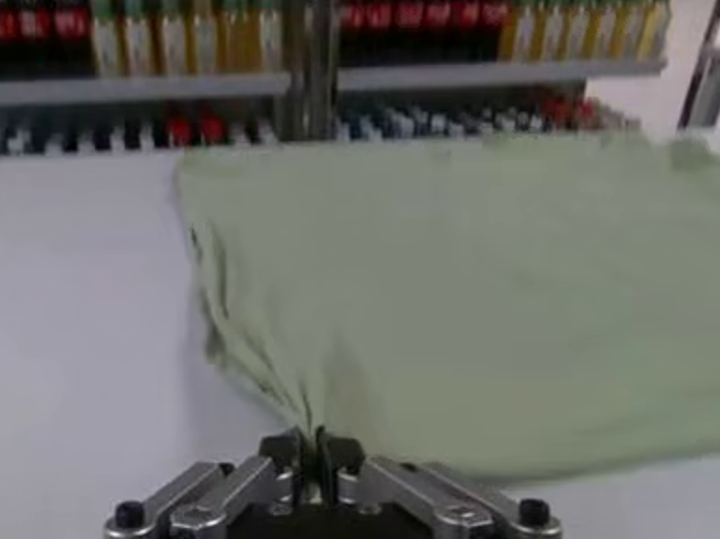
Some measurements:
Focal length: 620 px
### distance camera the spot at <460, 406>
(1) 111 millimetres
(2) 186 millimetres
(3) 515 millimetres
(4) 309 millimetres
(4)

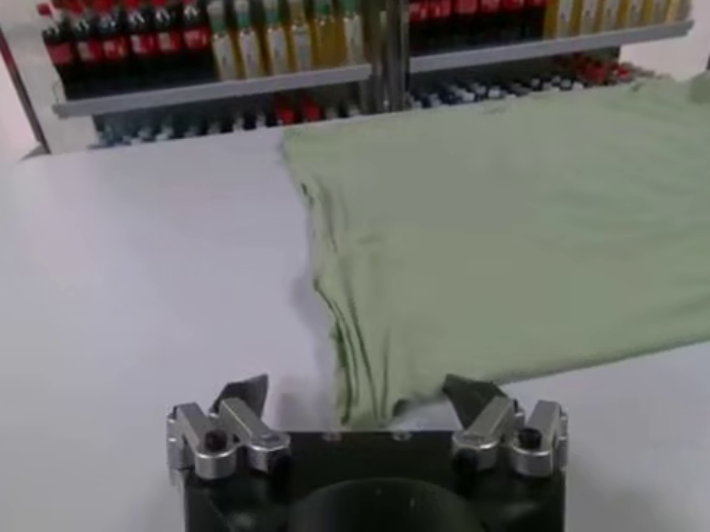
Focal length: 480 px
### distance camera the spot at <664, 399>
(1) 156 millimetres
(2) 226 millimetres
(2)

